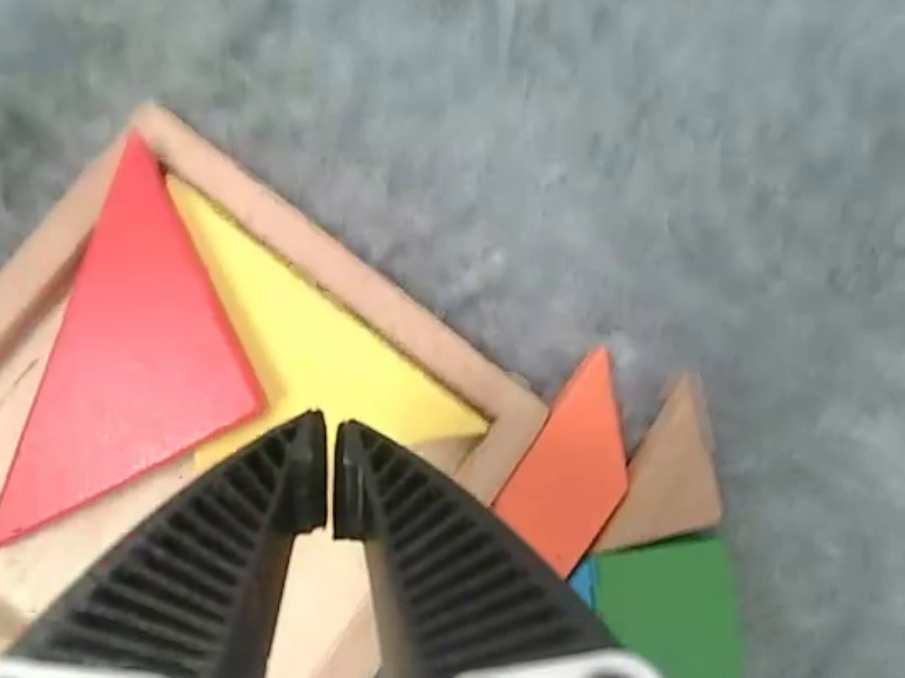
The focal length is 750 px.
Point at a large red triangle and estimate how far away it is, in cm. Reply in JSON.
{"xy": [132, 355], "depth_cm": 17.3}
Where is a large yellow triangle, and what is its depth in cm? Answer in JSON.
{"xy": [322, 365], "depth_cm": 17.9}
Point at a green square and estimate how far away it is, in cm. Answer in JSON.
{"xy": [663, 613], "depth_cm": 18.2}
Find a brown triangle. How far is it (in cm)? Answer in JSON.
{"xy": [674, 471], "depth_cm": 19.2}
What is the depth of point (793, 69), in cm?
21.2
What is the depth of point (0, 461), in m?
0.175
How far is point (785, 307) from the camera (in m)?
0.202
